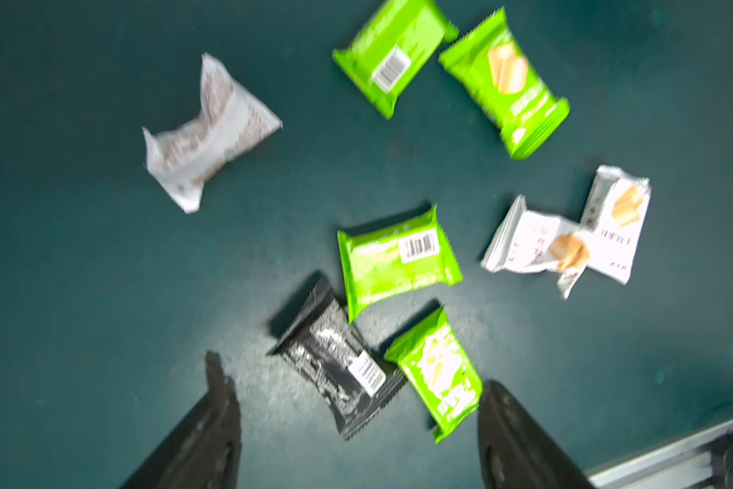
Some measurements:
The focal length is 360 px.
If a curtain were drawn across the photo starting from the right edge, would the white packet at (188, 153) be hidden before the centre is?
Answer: No.
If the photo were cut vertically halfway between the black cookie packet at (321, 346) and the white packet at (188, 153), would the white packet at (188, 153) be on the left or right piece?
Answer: Left.
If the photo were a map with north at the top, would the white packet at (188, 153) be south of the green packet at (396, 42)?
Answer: Yes.
